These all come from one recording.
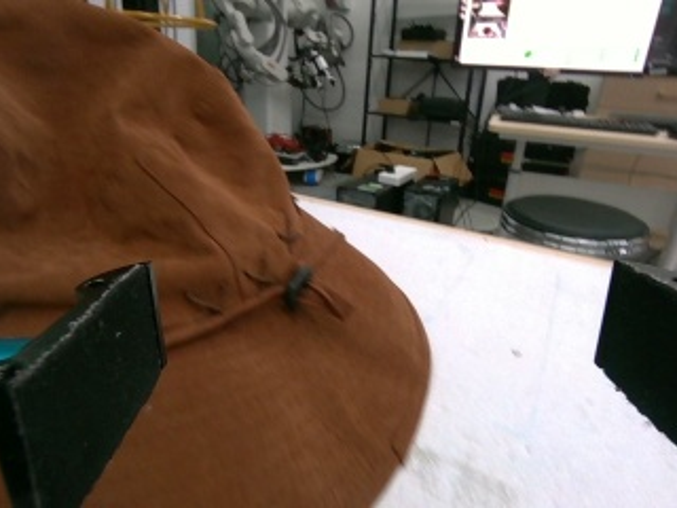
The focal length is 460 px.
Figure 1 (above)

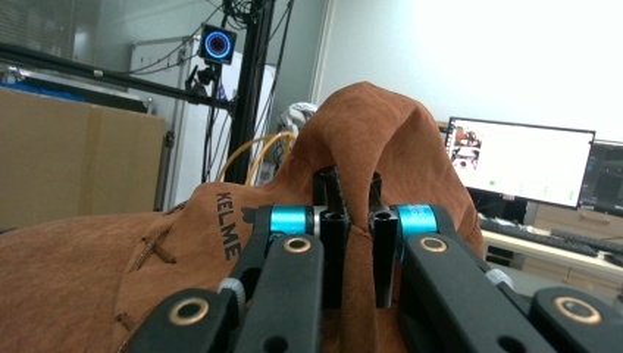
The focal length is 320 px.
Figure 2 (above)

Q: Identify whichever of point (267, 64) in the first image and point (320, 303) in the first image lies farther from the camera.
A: point (267, 64) in the first image
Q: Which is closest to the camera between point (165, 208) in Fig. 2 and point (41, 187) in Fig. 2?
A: point (41, 187) in Fig. 2
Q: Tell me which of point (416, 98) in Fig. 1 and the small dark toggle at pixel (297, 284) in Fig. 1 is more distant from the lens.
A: point (416, 98) in Fig. 1
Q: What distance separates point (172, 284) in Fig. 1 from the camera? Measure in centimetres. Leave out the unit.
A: 17.3
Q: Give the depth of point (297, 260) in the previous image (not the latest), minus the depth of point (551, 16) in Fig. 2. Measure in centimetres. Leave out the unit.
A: -236.4
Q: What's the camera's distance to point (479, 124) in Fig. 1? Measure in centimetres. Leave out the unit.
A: 309.7
